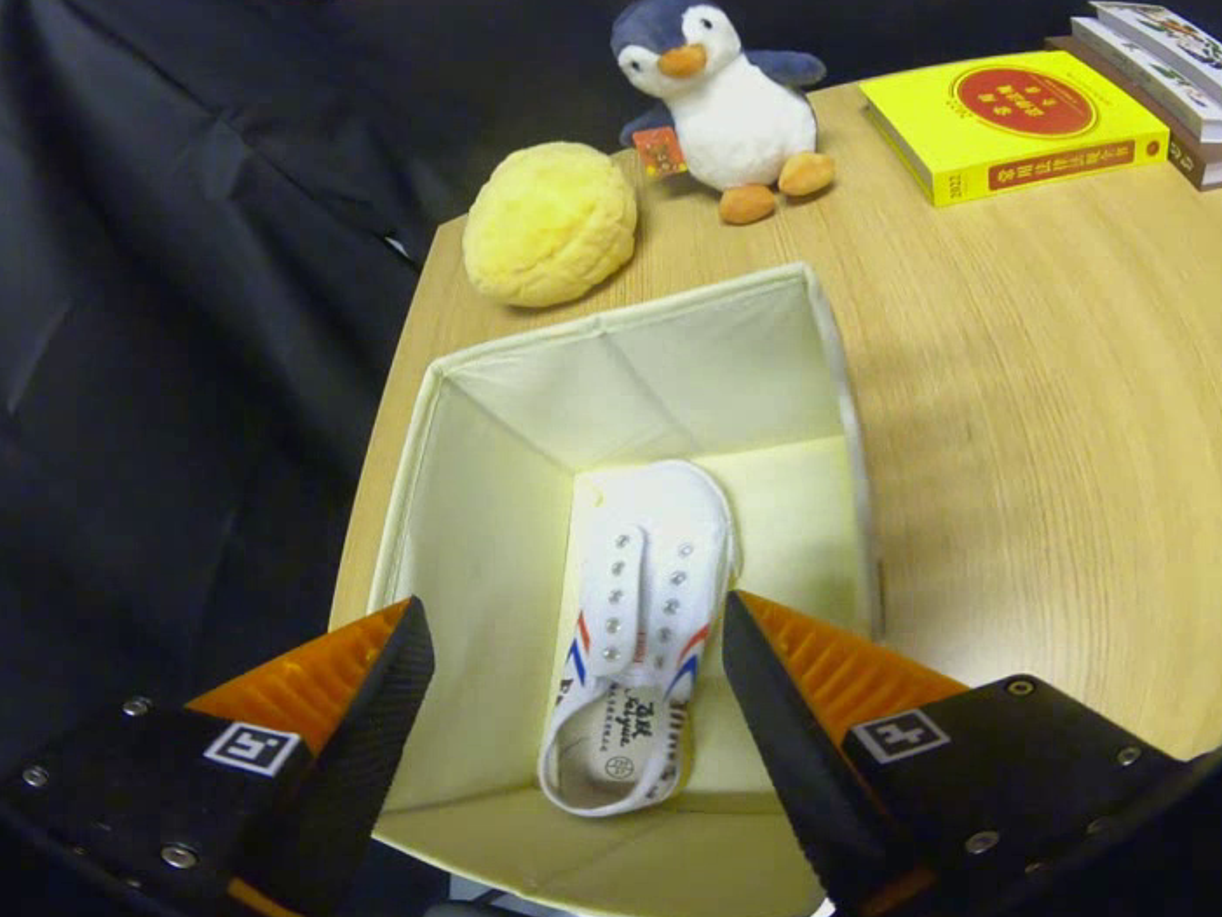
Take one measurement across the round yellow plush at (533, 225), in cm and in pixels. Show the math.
Physical size ≈ 14.6 cm
Endpoints: (466, 225), (637, 225)
Size in pixels = 637 − 466 = 171 px
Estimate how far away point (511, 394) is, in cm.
31.2
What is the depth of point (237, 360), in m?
0.835
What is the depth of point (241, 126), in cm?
71.2
